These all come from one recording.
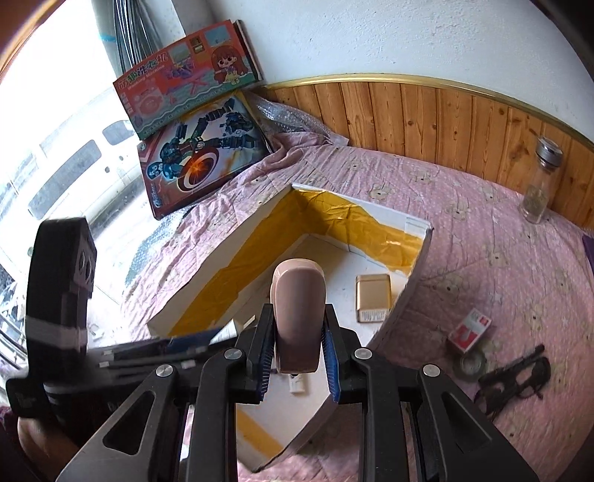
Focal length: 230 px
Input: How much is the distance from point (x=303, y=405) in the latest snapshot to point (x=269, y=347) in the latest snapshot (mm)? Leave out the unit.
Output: 216
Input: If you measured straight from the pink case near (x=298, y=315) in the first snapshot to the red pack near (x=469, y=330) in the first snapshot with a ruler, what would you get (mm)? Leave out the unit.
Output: 265
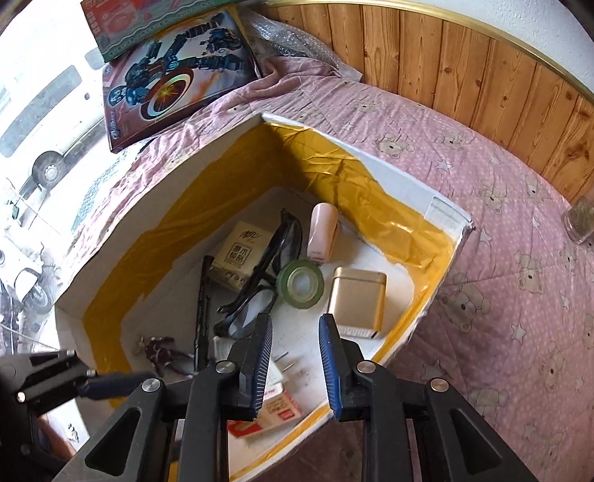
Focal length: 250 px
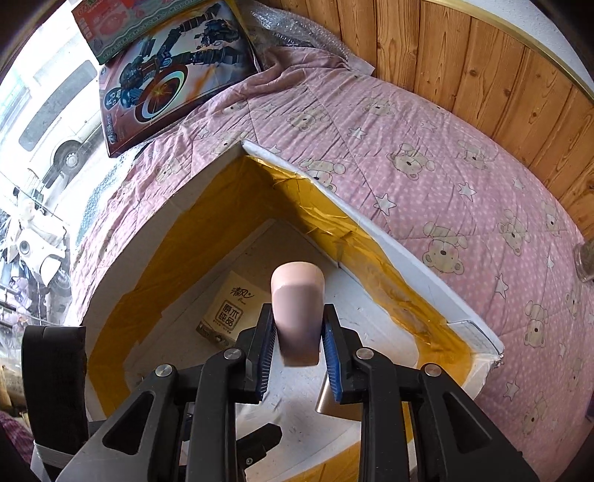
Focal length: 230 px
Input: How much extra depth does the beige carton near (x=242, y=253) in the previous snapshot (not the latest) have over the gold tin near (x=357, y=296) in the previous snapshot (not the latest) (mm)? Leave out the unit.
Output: 60
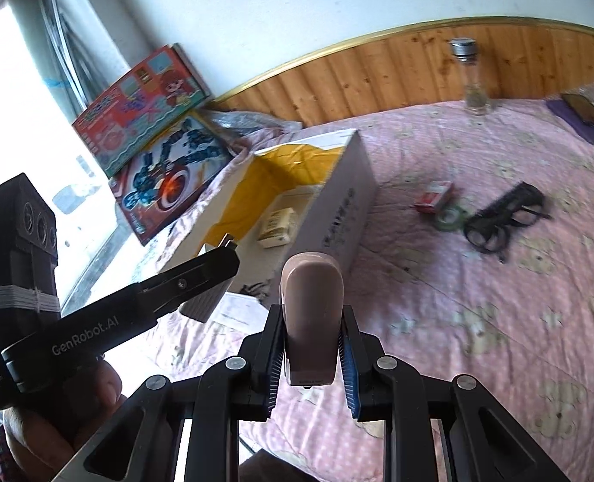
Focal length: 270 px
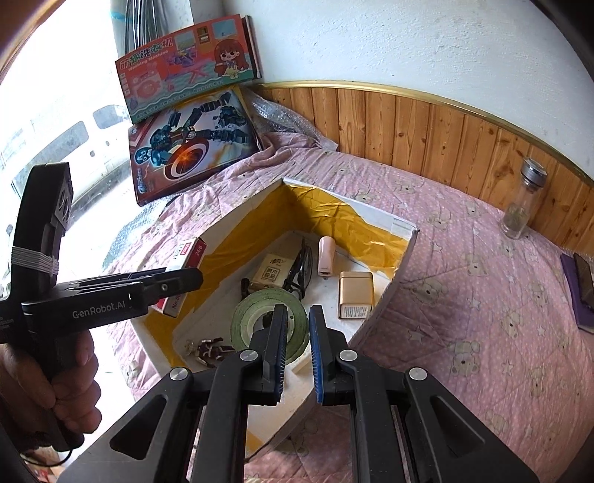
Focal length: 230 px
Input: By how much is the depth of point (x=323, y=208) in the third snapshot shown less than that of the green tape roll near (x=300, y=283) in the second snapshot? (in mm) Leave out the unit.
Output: 85
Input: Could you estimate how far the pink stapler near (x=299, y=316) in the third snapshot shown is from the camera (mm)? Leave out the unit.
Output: 99
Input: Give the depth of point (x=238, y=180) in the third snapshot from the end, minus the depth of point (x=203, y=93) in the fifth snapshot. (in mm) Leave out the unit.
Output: -430
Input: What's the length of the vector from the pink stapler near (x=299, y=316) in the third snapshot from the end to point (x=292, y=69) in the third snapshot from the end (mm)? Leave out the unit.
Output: 508
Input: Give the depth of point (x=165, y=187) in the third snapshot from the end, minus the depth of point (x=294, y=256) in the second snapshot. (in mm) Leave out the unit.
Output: 78
